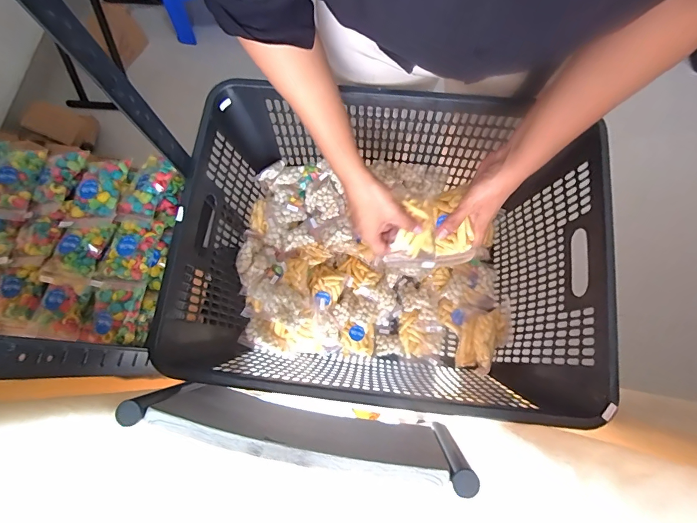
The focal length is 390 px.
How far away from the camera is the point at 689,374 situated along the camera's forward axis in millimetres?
1344

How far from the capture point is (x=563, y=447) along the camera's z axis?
356 mm

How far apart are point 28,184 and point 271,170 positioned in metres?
0.340

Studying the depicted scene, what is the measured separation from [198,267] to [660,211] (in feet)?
5.651

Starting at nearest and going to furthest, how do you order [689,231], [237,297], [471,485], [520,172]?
[471,485]
[520,172]
[237,297]
[689,231]

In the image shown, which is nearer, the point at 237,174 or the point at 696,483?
the point at 696,483

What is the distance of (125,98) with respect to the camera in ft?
1.300

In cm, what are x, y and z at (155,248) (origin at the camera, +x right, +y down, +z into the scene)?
(-26.0, -1.7, 52.4)

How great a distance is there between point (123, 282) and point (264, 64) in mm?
326

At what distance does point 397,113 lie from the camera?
0.577 metres

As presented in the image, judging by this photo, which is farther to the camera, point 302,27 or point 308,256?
point 308,256

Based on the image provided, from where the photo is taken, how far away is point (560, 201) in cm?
58.1

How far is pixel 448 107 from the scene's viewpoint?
55.2 cm

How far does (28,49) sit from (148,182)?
155.0 cm

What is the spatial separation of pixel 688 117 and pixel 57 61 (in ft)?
7.155

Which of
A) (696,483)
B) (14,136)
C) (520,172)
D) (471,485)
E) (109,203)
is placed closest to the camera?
(696,483)

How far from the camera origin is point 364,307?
2.397 feet

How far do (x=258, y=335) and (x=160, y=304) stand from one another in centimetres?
21.1

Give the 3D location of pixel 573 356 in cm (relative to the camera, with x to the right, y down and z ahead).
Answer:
(29.2, 12.3, 50.5)

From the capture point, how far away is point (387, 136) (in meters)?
0.630

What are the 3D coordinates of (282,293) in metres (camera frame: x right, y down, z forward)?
(-0.109, 0.053, 0.641)

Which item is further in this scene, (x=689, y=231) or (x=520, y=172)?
(x=689, y=231)

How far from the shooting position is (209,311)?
1.919 feet
